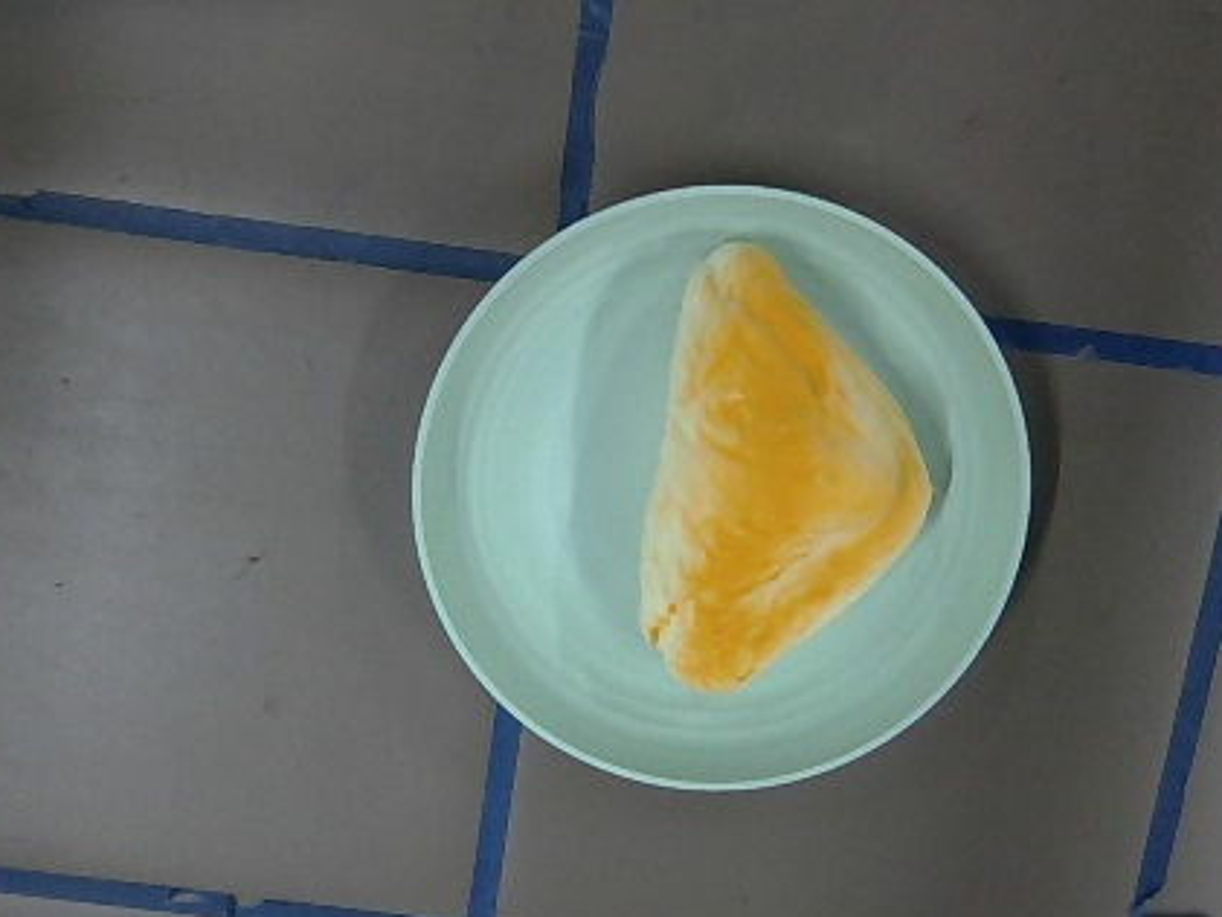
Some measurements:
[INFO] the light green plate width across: 0.203 m.
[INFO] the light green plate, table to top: 0.017 m.
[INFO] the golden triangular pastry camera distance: 0.413 m.
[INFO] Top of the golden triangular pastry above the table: 0.048 m.
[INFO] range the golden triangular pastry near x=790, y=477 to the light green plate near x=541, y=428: 0.088 m.
